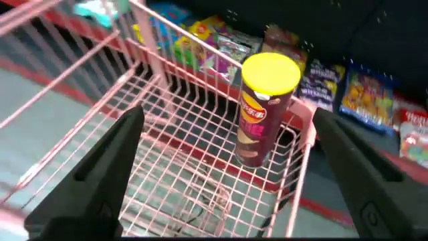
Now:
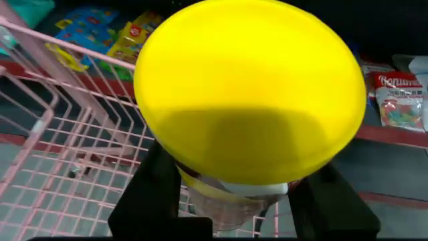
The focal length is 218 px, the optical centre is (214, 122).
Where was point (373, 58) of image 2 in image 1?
[406, 96]
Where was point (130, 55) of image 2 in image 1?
[194, 47]
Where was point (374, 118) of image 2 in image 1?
[393, 147]
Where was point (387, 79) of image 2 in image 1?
[414, 117]
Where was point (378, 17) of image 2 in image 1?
[418, 60]
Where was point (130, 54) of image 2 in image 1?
[194, 45]
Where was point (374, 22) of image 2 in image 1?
[414, 64]
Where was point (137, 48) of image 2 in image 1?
hidden
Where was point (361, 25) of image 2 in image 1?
[400, 64]
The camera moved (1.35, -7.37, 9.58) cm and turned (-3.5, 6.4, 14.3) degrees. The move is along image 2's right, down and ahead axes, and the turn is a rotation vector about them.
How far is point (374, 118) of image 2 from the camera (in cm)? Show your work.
Match in image 1: (393, 147)
Lens distortion: small
With the camera's turn undone = (393, 147) rotated by (3.5, -6.4, -14.3) degrees = (355, 94)
Parallax in y = 94 - 118 = -24 px
Pixels from centre = 94 - 122 = -28 px
Depth = (focal length * move down - pixels from centre * move ahead) / parallax = (218 * (-7.37) - (-28) * 9.58) / (-24) = (-1606.66 - (-268.24)) / (-24) = -1338.42 / (-24) = 55.8 cm
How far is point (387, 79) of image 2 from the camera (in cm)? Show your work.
Match in image 1: (414, 117)
Lens distortion: small
With the camera's turn undone = (414, 117) rotated by (3.5, -6.4, -14.3) degrees = (367, 62)
Parallax in x = 367 - 387 = -20 px
Pixels from centre = 367 - 214 = 153 px
Depth = (focal length * move right - pixels from centre * move ahead) / parallax = (218 * 1.35 - 153 * 9.58) / (-20) = (294.3 - 1465.74) / (-20) = -1171.44 / (-20) = 58.6 cm
